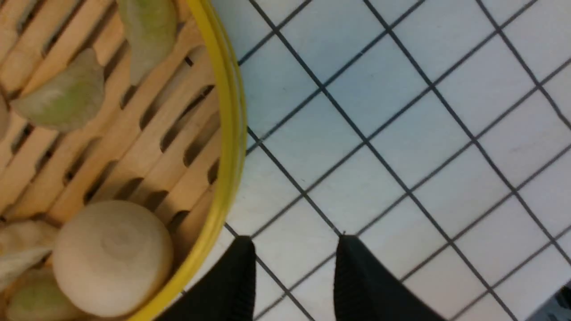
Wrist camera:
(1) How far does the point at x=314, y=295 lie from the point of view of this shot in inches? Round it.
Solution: 9
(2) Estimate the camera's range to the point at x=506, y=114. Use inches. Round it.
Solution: 9
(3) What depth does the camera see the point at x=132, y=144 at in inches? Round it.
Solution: 8
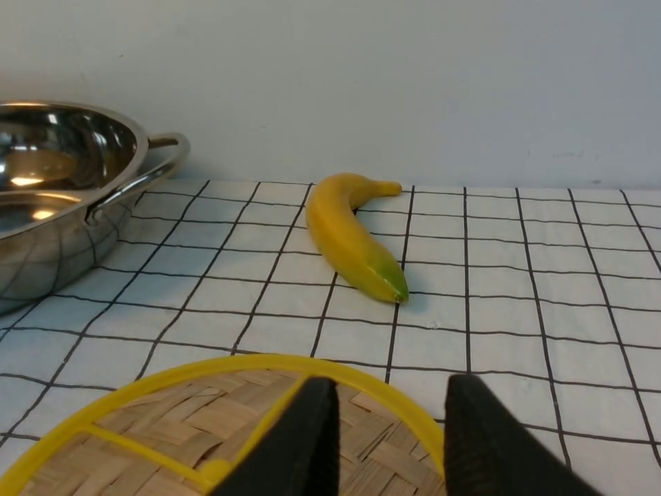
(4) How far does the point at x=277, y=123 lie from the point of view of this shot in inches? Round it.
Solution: 22
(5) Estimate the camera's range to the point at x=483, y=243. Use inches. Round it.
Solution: 19
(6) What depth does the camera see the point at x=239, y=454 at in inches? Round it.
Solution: 11
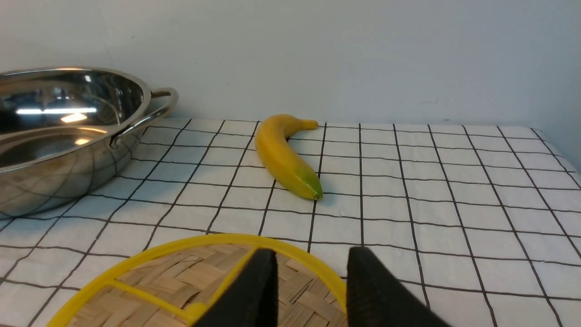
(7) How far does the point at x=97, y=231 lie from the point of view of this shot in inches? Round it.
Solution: 15
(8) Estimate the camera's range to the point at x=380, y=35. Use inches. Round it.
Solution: 20
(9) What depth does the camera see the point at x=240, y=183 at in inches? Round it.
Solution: 18
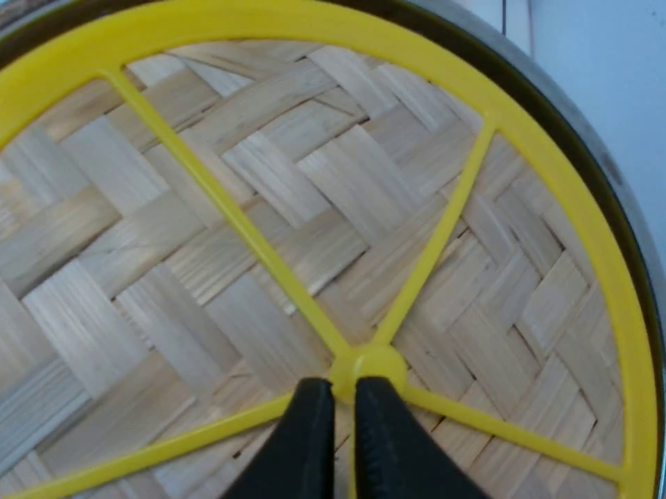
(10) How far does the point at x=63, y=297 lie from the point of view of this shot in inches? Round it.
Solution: 5
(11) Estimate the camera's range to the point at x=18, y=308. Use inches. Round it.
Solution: 5
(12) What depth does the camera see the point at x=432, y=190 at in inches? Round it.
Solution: 6
